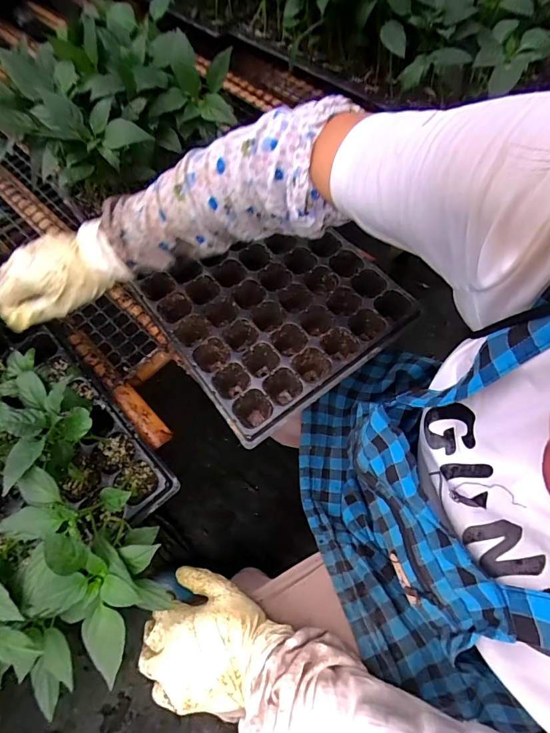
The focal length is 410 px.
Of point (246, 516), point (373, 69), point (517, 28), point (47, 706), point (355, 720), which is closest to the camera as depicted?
point (355, 720)

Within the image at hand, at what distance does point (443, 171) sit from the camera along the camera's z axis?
9.61 inches

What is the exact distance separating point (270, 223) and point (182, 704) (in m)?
0.425

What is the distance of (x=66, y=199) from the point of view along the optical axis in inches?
24.15

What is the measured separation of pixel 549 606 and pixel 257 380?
0.322 metres

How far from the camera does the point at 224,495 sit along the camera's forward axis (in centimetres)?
87.0

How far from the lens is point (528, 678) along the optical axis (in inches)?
9.83

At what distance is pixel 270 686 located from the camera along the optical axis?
1.024 feet

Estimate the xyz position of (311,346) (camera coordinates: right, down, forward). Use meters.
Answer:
(0.044, -0.023, 0.488)

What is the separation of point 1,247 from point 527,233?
0.705 m

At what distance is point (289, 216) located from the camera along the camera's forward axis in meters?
0.352

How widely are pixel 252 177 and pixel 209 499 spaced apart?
2.272 feet

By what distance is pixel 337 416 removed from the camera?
1.836 feet

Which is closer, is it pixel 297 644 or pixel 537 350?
pixel 537 350

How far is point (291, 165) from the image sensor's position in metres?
0.321

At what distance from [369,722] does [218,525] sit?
1.929 feet

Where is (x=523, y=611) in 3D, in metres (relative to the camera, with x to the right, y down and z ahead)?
(0.148, 0.146, 0.245)

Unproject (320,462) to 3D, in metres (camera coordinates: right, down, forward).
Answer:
(0.064, 0.134, 0.574)

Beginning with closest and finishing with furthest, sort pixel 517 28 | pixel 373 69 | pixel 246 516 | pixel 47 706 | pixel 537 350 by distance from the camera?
pixel 537 350, pixel 47 706, pixel 517 28, pixel 373 69, pixel 246 516

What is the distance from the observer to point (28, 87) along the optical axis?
1.489 feet

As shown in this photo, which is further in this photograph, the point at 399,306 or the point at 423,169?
the point at 399,306

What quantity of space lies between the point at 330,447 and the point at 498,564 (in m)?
0.305
